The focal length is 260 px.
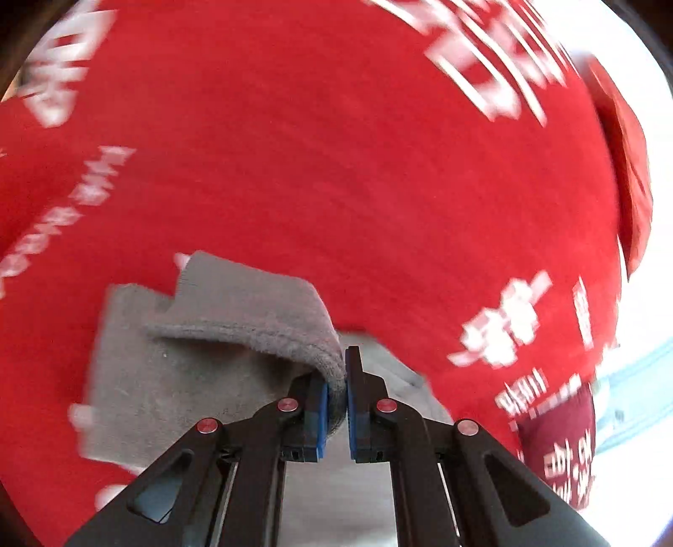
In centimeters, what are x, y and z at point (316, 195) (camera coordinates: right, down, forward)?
(-1.7, -8.0, 22.4)

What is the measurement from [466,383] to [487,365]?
0.196 ft

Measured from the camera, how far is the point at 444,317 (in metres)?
0.322

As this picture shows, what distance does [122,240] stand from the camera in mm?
193

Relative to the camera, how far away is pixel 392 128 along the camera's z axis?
7.62 inches

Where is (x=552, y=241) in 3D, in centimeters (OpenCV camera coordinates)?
(30.3, -6.0, 26.0)

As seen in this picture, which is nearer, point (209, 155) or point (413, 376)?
point (209, 155)

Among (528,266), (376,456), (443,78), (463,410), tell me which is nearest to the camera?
(376,456)

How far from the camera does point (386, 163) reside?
21.1cm

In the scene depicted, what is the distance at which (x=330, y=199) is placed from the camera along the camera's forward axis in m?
0.227

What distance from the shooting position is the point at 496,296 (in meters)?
0.306

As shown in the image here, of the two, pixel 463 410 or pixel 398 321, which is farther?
pixel 463 410

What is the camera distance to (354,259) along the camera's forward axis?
0.266 m

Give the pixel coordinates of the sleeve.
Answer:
(253,312)

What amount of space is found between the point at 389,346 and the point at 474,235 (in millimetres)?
190

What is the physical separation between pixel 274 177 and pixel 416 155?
131 mm

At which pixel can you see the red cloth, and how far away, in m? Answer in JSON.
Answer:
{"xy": [337, 168], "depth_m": 0.211}

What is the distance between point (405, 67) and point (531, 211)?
21.7cm

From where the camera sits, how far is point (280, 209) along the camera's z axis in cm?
23.0
